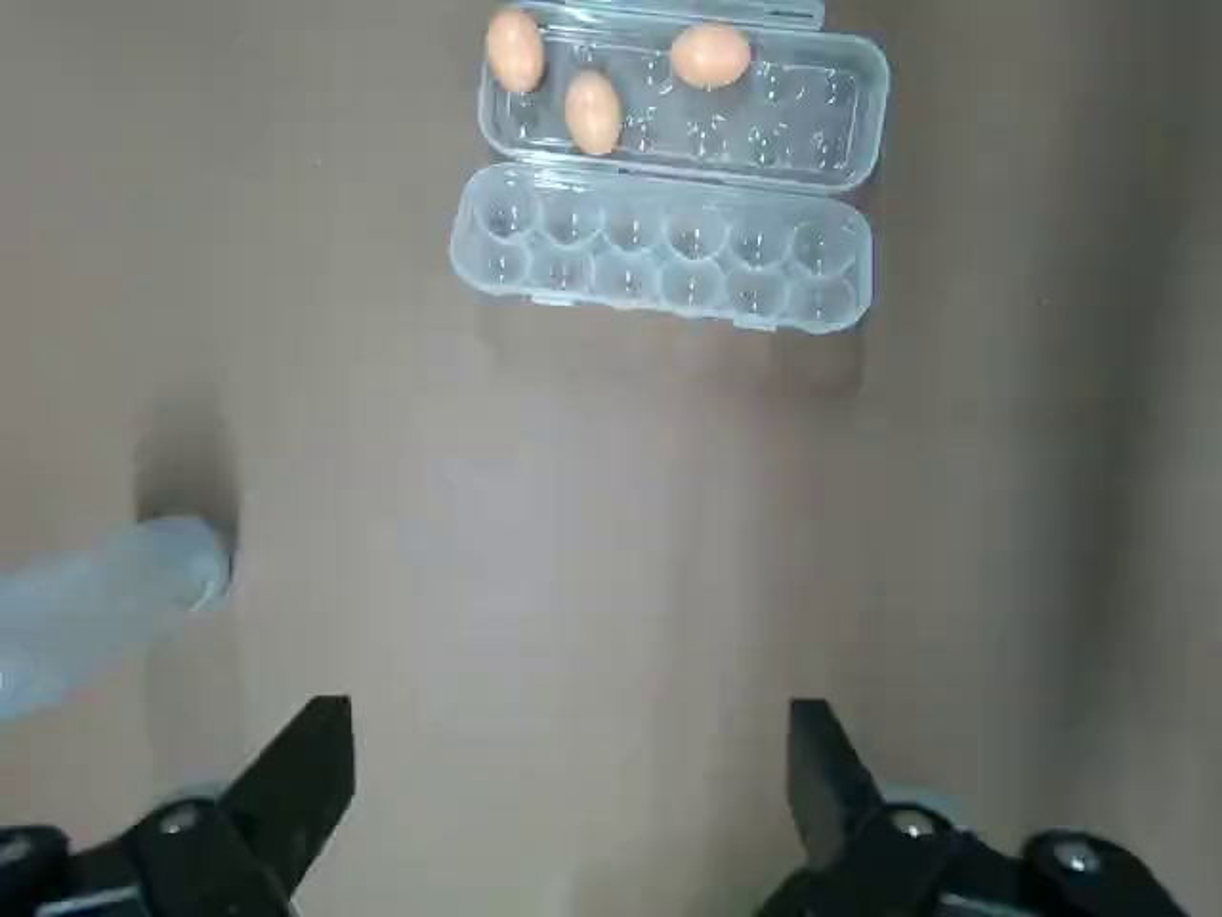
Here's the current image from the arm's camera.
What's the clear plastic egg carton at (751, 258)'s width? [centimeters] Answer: 10.0 cm
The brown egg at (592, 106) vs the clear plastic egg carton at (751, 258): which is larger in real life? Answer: The clear plastic egg carton
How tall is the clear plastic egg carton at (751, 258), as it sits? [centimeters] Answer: 2.9 cm
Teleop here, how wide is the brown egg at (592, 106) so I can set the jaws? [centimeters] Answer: 4.1 cm
